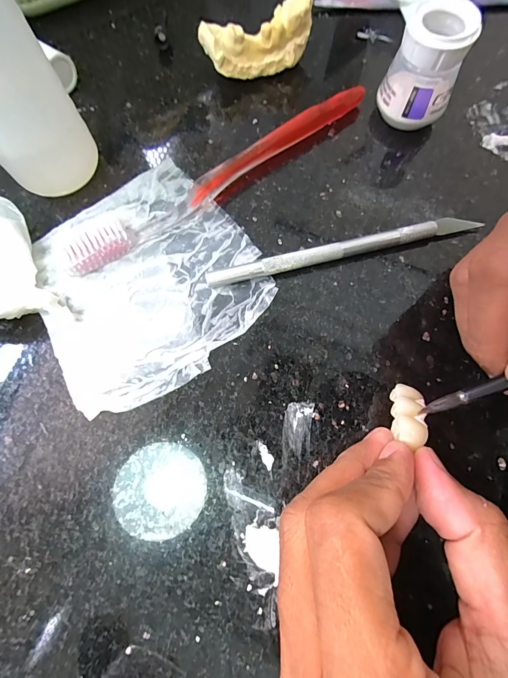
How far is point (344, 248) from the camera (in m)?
0.160
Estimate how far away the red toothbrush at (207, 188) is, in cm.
17.5
